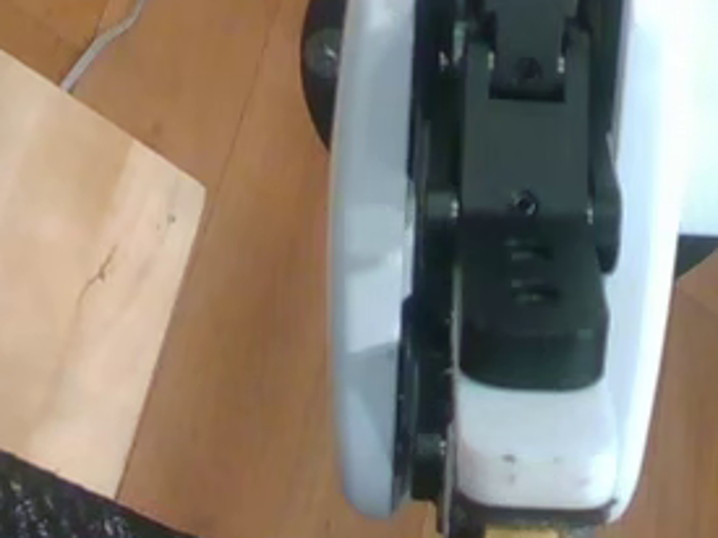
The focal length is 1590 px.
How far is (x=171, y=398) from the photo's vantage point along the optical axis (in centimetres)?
169.7

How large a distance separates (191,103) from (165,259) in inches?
42.74

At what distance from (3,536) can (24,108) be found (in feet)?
0.79

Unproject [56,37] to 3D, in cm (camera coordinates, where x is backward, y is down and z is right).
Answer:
(-169.9, -23.9, -31.1)

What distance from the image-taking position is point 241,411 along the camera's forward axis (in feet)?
5.77

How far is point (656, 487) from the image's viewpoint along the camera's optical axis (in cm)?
218.0

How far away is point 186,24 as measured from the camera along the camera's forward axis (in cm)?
183.2

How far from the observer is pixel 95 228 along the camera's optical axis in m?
0.72

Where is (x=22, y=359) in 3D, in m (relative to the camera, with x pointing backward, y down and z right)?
(-0.679, 0.037, -0.138)

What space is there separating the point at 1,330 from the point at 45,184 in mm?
73

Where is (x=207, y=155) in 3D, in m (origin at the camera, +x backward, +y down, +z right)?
(-1.808, -0.127, -0.168)

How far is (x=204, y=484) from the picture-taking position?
1.70 meters

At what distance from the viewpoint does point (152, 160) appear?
0.76 m

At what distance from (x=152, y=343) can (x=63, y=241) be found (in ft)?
0.19

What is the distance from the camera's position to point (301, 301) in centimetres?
185.7

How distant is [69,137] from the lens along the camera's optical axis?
728 millimetres
